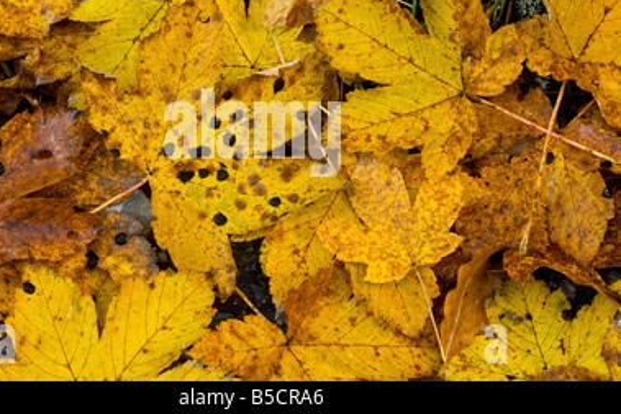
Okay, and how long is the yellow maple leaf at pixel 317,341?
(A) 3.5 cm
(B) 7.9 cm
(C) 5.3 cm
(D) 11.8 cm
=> D
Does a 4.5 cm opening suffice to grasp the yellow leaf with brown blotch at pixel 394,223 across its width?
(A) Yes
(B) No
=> B
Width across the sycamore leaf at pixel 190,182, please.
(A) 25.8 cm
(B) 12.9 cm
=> B
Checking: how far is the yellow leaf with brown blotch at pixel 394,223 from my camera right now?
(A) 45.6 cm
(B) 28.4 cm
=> A
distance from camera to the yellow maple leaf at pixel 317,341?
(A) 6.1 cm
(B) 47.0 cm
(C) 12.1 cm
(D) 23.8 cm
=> B
